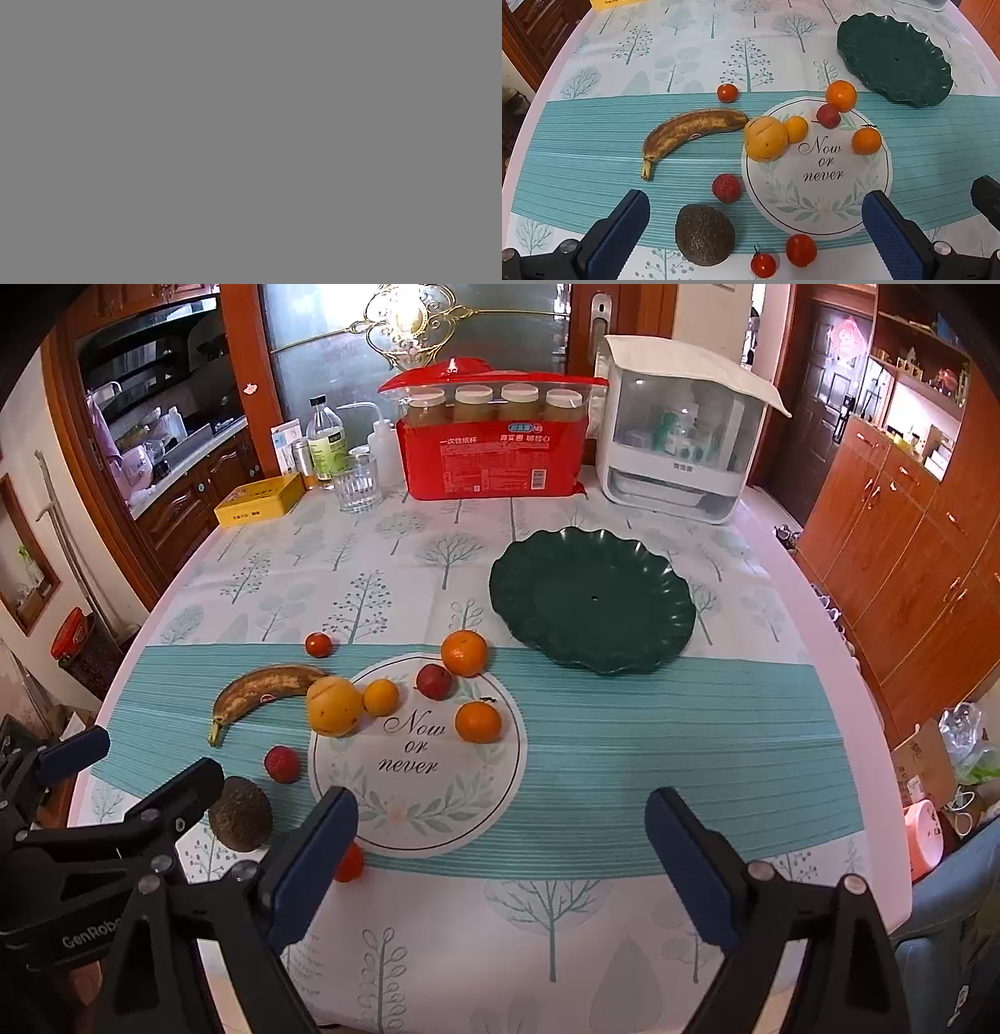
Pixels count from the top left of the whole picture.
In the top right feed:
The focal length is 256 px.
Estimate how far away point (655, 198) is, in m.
0.294
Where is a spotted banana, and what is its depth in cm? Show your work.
Pixel: (692, 130)
Edges: (642, 157), (732, 109)
Span in pixels = sqrt((732 - 642)**2 + (157 - 109)**2) = 102 px
Real span ~ 13.3 cm
Distance = focal length * real span / span in pixels = 256 * 13.3 / 102 = 33.4 cm
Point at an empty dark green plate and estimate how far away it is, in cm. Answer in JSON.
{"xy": [893, 66], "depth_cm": 40.9}
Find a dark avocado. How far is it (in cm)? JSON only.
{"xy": [705, 234], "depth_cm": 22.5}
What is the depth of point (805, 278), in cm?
24.0
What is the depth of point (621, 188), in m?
0.300
